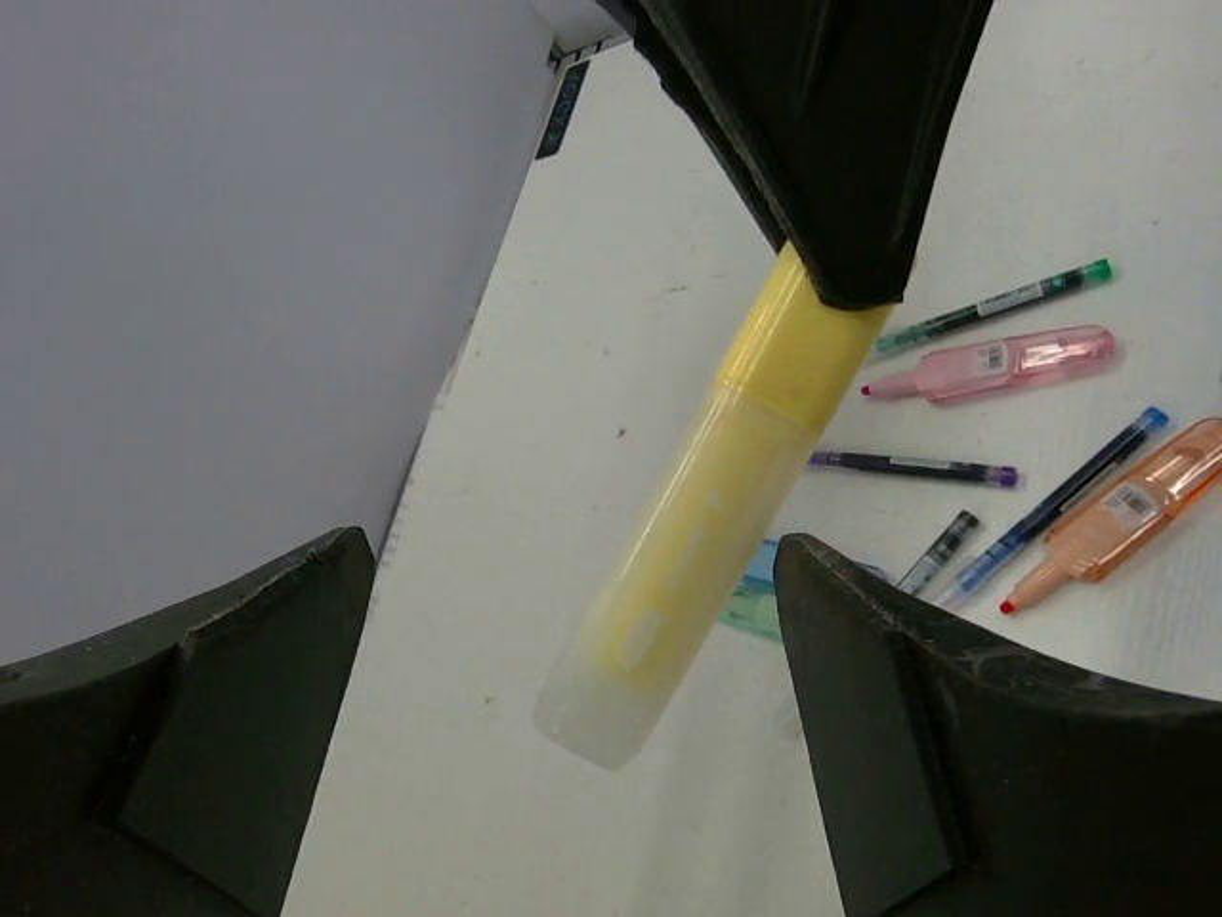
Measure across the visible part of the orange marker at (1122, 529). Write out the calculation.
Real size ≈ 2.4 cm
Edge pixels: (1099, 499), (1137, 548)
Size in pixels = √((1137 − 1099)² + (548 − 499)²) = 62 px
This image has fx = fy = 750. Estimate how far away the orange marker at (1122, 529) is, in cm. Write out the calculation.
Distance from the camera = focal length × real size ÷ size in pixels = 750 × 2.4 ÷ 62 = 29.0 cm
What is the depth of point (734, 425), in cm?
14.1
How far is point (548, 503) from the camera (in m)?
0.55
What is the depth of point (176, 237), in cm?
54.5
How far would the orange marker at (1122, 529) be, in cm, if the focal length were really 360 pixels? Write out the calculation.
Distance from the camera = focal length × real size ÷ size in pixels = 360 × 2.4 ÷ 62 = 13.9 cm
